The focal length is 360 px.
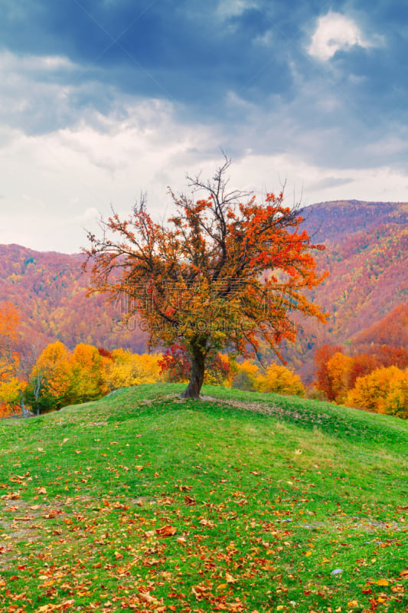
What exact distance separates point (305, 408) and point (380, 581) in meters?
20.0

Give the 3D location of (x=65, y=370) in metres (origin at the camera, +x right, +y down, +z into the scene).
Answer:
(-20.73, 9.56, 53.41)

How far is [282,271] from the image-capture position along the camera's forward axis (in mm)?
20562

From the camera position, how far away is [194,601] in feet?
19.5

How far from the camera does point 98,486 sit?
1073 cm

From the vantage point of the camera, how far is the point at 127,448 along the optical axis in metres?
13.9

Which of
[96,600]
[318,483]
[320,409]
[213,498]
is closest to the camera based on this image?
[96,600]

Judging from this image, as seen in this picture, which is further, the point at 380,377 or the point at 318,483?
the point at 380,377

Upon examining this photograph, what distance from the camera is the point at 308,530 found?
8.85m

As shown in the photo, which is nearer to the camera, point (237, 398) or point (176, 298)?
point (176, 298)

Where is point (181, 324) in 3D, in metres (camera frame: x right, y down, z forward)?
(-1.22, 0.99, 19.66)

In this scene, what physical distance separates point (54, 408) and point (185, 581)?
170 ft

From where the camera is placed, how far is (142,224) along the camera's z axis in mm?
20875

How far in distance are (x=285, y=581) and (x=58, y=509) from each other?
5911 millimetres

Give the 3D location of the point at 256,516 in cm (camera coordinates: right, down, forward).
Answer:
(141, 566, 965)

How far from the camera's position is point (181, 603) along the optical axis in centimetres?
582

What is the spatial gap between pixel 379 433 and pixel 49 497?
19.0 m

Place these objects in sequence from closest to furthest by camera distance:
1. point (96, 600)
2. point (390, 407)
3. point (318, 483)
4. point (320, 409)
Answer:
1. point (96, 600)
2. point (318, 483)
3. point (320, 409)
4. point (390, 407)

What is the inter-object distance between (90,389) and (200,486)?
5208 centimetres

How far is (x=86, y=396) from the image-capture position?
6156 centimetres

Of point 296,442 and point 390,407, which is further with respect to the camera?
point 390,407

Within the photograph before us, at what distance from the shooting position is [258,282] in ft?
67.4

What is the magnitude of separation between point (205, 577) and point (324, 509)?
5.37 m
